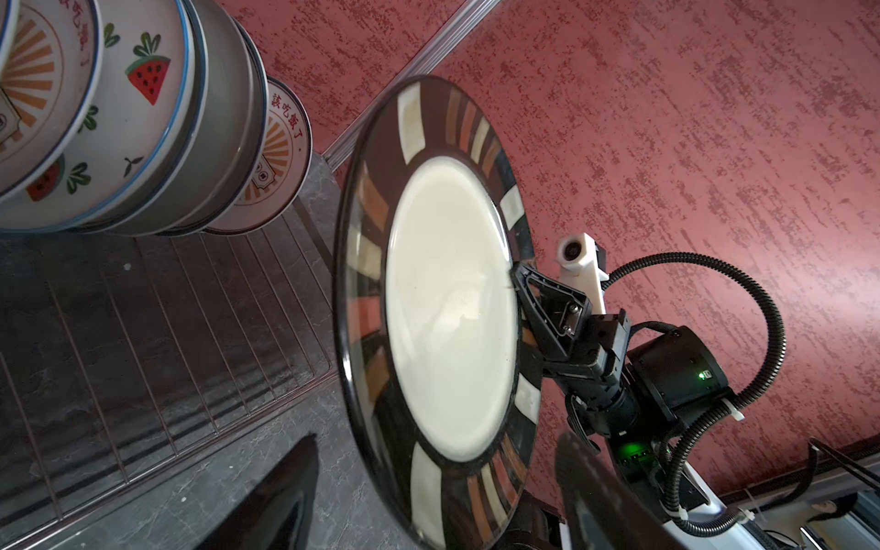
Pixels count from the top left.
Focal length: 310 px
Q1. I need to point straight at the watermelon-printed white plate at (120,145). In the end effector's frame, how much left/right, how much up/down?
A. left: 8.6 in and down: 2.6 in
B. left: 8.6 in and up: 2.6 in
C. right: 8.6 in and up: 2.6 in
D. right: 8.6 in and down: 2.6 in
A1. B

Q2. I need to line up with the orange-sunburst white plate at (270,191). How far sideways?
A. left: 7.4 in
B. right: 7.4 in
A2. A

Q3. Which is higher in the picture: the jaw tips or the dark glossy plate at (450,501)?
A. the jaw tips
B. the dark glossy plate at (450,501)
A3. A

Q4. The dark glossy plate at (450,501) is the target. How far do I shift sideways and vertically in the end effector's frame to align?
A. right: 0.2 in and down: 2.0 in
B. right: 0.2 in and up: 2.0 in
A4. A

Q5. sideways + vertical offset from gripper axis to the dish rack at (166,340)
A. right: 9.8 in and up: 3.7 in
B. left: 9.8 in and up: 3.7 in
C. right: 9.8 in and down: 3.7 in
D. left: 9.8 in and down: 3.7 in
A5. D

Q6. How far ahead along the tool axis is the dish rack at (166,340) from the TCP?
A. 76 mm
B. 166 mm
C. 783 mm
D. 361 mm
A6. B

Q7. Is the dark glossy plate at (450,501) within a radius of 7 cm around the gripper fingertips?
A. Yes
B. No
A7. A

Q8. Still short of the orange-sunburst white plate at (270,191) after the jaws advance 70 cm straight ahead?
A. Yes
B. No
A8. B

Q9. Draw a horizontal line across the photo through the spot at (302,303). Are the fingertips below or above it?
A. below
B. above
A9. A

